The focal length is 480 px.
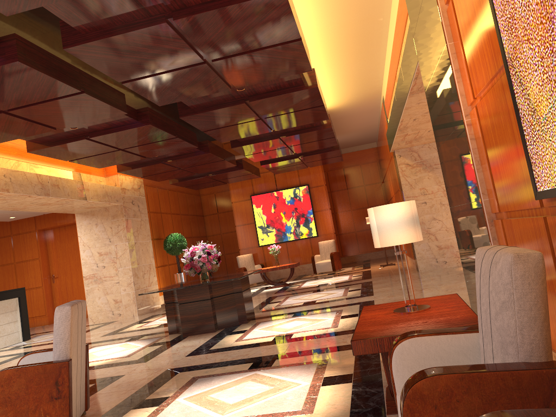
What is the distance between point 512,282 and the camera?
5.75ft

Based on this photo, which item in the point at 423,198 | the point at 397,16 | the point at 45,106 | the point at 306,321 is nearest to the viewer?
the point at 45,106

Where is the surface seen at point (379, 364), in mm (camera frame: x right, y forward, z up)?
(849, 4032, -1470)

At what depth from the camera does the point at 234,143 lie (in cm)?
1022

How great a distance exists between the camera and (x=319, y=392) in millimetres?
3574

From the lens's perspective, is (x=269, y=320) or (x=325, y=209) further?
(x=325, y=209)

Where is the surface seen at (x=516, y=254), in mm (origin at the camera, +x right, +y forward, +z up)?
(870, 1754, -237)

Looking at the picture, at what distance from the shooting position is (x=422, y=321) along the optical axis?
2888 mm

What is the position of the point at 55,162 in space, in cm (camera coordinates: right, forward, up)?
(-465, 1007, 56)

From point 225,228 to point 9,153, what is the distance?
33.9ft

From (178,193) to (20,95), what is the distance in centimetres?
1117

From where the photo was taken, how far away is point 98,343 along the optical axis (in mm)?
8146

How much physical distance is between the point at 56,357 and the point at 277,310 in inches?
202

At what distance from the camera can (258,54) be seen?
546 centimetres

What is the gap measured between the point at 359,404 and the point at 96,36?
12.7 ft

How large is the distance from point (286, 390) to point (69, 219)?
450 inches

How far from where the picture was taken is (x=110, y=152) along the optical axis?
878 cm

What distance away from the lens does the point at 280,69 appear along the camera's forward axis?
238 inches

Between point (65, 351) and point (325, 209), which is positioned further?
point (325, 209)

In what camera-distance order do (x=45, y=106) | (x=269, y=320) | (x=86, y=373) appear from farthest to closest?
(x=269, y=320), (x=45, y=106), (x=86, y=373)

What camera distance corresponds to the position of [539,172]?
2.27 meters

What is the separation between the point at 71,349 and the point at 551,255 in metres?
3.25

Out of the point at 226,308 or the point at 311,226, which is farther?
the point at 311,226
